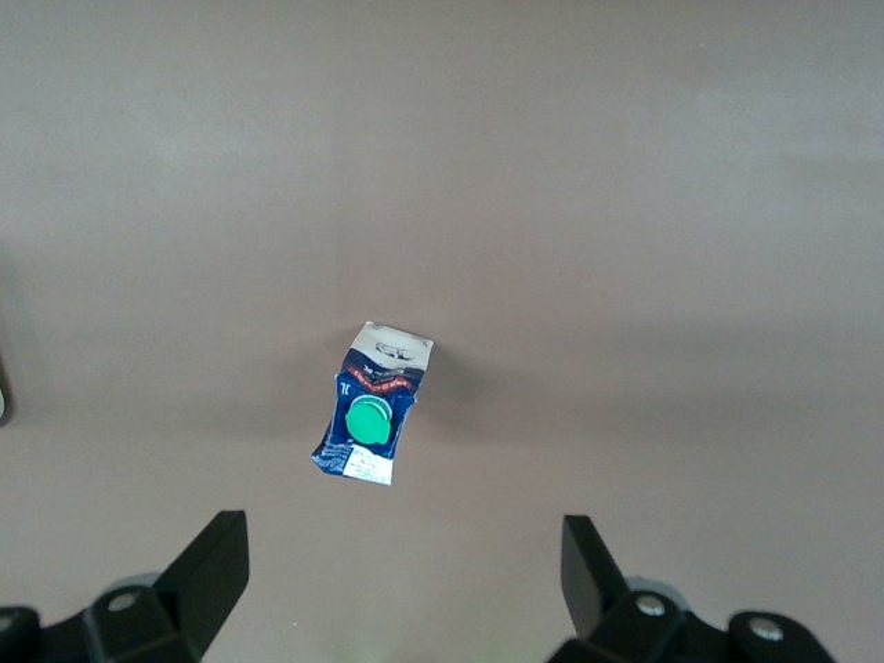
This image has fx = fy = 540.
L/R offset to the green cap at x=369, y=415 from the tips? In centimeters, please.
Answer:
Left: 4.1cm.
How far does the hand have to reach forward to get level with the green cap at x=369, y=415? In centimeters, please.
Answer:
21.8cm.
